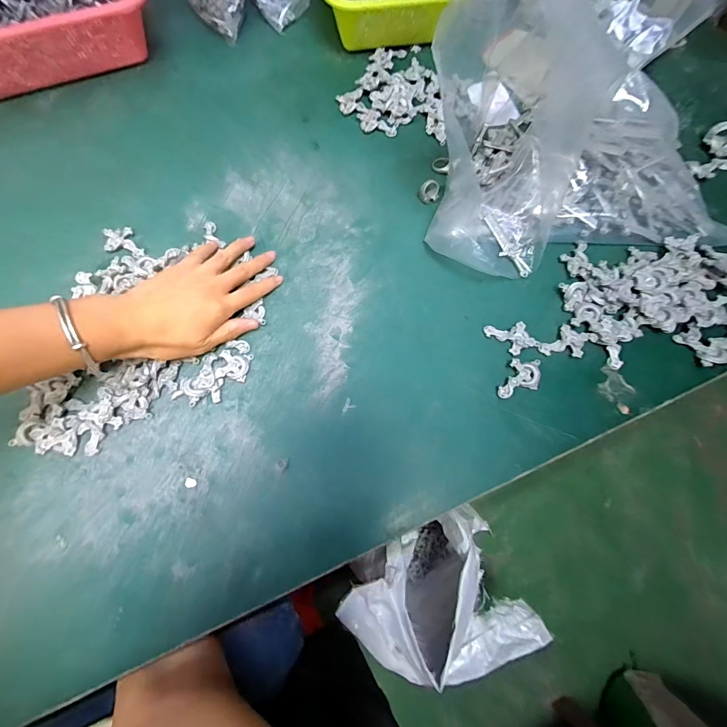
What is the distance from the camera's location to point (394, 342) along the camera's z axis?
1.226ft

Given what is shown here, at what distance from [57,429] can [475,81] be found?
24.07 inches

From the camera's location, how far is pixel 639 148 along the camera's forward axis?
0.43 meters

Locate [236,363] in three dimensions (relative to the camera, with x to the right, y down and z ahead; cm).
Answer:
(-11.8, -0.1, 36.4)

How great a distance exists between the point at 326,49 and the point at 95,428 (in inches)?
21.14

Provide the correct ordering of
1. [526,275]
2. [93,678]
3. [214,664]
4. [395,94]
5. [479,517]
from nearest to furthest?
[93,678] → [214,664] → [526,275] → [395,94] → [479,517]

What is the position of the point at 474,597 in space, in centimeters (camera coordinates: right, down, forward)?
(18.8, 39.6, 69.0)

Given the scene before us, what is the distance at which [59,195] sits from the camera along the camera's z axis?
1.401 feet

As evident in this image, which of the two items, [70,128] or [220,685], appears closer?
[220,685]

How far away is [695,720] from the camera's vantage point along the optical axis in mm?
856

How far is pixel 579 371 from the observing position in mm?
378

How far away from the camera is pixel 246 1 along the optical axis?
51.2 cm

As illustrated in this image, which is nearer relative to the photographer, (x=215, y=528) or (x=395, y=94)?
(x=215, y=528)

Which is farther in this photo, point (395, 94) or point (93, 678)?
point (395, 94)

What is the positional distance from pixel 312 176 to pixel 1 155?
0.36 m

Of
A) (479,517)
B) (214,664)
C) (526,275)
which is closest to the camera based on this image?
(214,664)

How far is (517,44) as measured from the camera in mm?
510

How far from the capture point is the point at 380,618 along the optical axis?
652 mm

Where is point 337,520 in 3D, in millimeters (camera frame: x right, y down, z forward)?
(-21, 128, 328)

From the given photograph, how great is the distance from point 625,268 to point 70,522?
22.41 inches

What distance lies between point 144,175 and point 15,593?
413 millimetres

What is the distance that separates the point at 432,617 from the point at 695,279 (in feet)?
2.57

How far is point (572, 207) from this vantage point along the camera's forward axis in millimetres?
419
